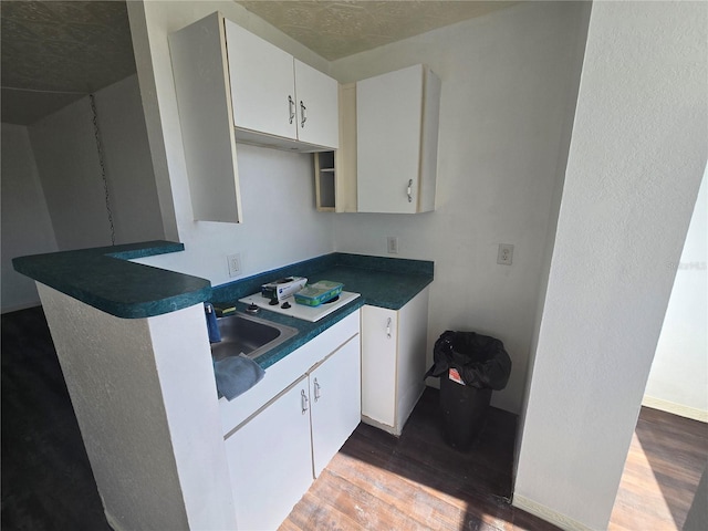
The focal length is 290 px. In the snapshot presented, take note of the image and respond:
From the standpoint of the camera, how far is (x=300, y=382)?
3.92 ft

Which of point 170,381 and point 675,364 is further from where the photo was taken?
point 675,364

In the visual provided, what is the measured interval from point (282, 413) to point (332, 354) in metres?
0.35

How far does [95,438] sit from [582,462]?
187 centimetres

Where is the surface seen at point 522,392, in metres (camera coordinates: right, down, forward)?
(1.06, 0.80, 1.80)

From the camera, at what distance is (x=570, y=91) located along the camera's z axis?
4.11ft

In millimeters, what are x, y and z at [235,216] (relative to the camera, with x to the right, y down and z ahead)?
(-502, -208, 1208)

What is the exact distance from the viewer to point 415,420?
1.84 metres

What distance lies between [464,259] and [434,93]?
0.99 metres

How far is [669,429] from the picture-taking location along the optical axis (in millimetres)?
1715

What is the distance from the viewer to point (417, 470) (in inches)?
59.2

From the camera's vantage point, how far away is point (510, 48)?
4.90 feet

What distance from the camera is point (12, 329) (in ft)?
10.3

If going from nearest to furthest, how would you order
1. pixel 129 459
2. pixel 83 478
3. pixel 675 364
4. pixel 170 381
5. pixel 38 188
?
pixel 170 381
pixel 129 459
pixel 83 478
pixel 675 364
pixel 38 188

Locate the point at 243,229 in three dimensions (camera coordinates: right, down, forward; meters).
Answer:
(-0.61, -0.20, 1.60)

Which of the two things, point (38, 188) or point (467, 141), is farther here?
point (38, 188)

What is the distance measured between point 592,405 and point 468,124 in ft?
4.87

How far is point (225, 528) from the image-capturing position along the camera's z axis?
83cm

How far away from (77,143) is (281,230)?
8.95 feet

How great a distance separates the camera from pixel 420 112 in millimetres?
1523

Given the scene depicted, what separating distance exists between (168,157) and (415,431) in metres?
1.96

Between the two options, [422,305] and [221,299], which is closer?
[221,299]

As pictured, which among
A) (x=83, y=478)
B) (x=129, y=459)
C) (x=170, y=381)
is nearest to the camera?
(x=170, y=381)
